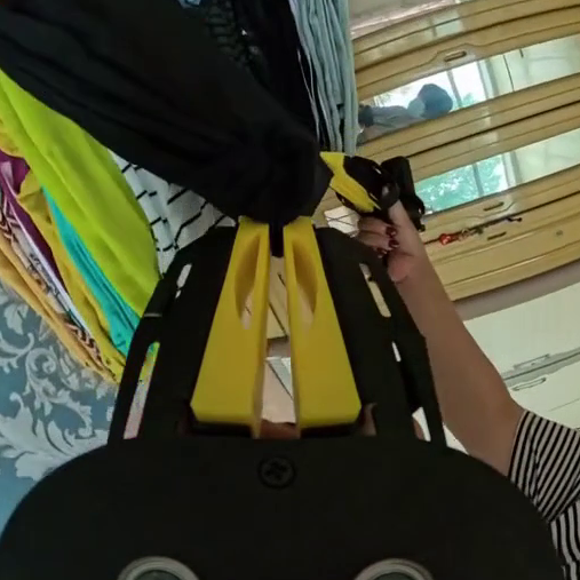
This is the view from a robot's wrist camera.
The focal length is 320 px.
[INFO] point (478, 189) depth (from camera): 5.2 feet.
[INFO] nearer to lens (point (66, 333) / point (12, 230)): Point (12, 230).
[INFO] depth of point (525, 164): 4.7 feet.
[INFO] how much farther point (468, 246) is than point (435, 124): 1.1 feet.
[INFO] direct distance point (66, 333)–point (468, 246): 6.5 feet.
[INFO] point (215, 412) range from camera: 0.2 feet.
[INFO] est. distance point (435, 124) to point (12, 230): 5.8 feet.
